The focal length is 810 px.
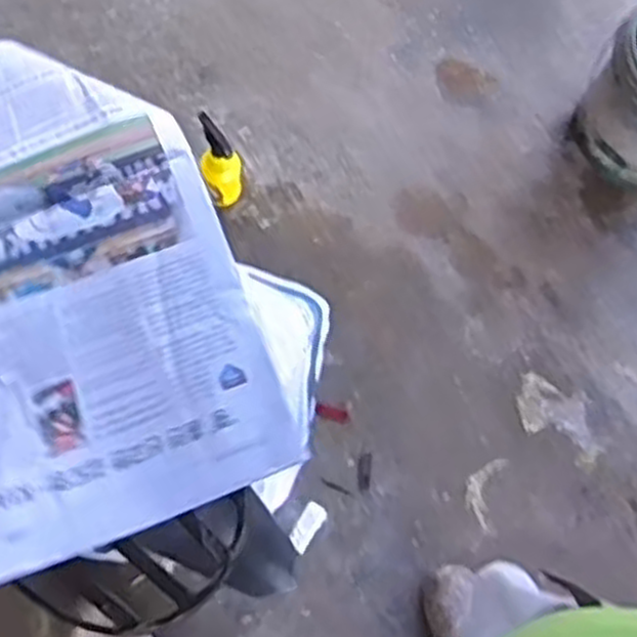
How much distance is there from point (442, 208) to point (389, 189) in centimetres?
11.5

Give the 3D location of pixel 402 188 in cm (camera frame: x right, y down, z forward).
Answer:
(17.3, -27.0, 166.2)

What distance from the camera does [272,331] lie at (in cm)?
118.5

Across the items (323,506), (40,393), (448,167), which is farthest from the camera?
(448,167)

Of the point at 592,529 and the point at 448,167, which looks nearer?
the point at 592,529

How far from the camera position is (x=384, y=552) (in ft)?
4.884

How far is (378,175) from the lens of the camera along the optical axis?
166.5 cm

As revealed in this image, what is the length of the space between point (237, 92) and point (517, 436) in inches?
35.01

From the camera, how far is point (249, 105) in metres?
1.684

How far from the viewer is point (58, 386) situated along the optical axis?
23.62 inches

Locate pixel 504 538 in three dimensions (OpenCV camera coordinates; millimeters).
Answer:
(324, 375, 1516)

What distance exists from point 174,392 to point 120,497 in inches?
3.07

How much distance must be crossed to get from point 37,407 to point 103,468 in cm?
6.7

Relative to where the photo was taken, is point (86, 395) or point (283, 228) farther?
point (283, 228)

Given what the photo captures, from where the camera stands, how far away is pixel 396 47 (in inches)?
69.59

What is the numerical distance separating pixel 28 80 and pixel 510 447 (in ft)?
3.644

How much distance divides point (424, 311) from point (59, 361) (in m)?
1.071

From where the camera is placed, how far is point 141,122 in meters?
0.704

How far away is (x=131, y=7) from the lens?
1.718 m

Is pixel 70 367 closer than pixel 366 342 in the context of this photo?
Yes

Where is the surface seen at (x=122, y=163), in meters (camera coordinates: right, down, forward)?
(-0.167, -0.132, 0.675)

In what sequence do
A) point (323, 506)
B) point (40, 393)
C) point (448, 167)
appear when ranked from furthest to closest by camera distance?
point (448, 167) > point (323, 506) > point (40, 393)

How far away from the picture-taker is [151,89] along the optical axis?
65.68 inches
